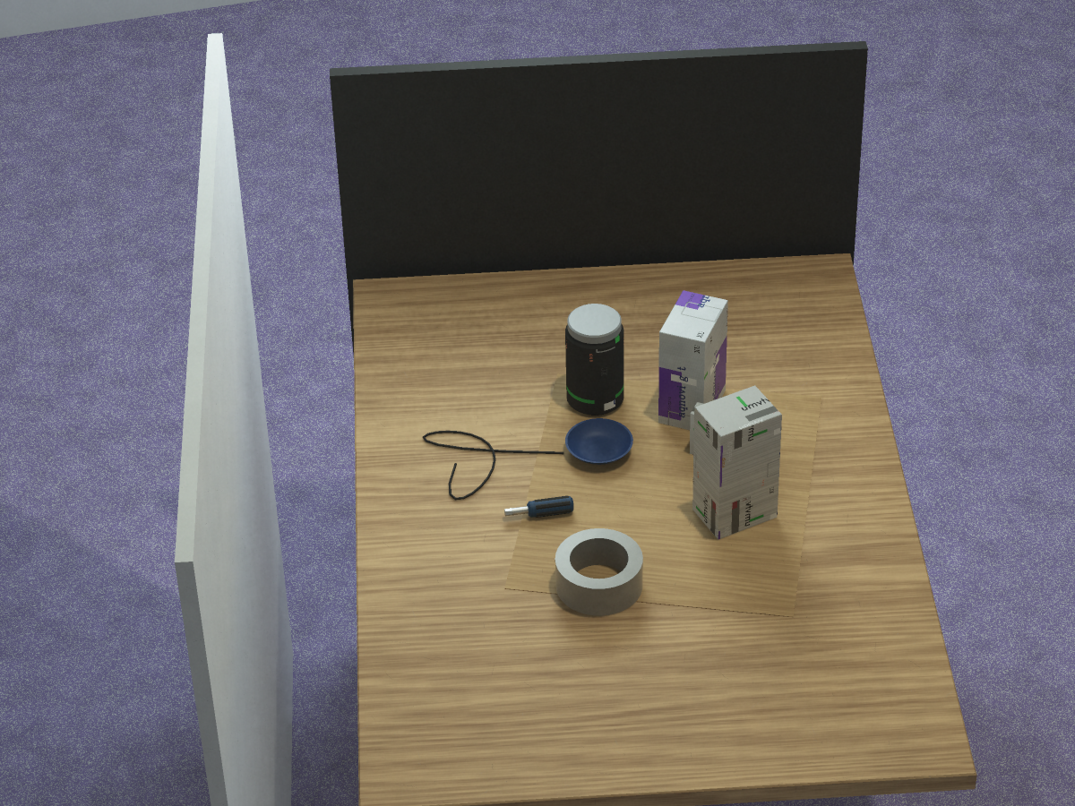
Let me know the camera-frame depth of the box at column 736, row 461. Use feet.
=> Estimated at 11.5 feet.
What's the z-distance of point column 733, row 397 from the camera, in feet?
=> 11.6 feet, roughly.
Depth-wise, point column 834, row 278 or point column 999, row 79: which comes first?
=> That would be point column 834, row 278.
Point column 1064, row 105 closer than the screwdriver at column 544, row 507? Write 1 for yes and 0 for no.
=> 0
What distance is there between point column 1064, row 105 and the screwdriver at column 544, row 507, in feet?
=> Roughly 8.3 feet in a straight line.
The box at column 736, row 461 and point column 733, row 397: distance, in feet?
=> Best guess: 0.3 feet.
